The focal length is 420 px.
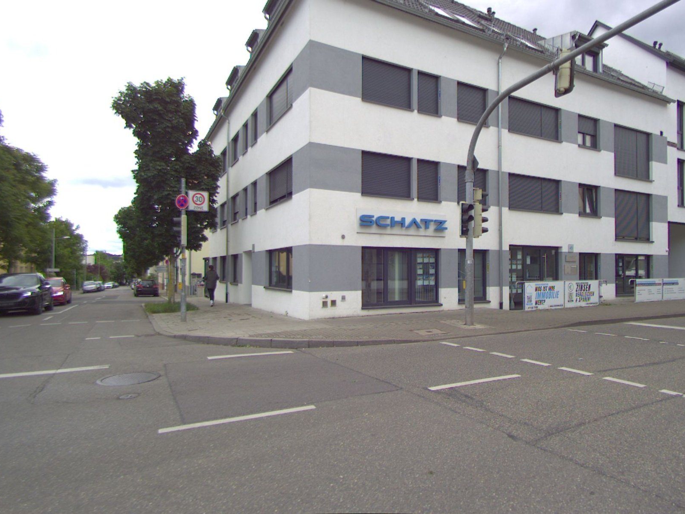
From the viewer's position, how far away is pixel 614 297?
1690cm

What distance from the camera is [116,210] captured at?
47.5m

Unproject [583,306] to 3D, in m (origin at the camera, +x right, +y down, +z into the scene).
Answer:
(8.19, 1.59, 13.83)

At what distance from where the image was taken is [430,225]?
44.5 ft

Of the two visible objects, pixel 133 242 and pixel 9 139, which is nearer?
pixel 9 139

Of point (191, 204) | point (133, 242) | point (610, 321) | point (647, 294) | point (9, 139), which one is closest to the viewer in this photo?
point (610, 321)

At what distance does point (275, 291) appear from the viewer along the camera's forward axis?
1435cm

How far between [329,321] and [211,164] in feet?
37.5

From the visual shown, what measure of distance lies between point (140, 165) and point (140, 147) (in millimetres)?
1030

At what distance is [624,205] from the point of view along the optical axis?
18553mm

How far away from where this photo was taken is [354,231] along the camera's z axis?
12.4m

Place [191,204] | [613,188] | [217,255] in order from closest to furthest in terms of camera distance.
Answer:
1. [191,204]
2. [613,188]
3. [217,255]

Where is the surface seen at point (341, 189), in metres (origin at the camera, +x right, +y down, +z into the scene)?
(-0.01, -1.88, 12.30)

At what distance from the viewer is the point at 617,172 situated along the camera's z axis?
59.4 feet

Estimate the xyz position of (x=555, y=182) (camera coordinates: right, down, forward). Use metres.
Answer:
(8.54, -2.89, 16.43)

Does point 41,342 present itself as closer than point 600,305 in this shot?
Yes

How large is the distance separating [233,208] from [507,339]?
16.0 metres

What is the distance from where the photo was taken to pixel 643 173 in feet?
62.6

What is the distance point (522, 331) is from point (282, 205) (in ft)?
26.5

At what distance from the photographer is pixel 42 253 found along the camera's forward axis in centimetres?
5520

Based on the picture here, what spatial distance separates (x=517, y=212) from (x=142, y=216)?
15198 mm

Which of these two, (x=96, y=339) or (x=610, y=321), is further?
(x=610, y=321)

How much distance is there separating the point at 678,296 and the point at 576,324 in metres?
10.3
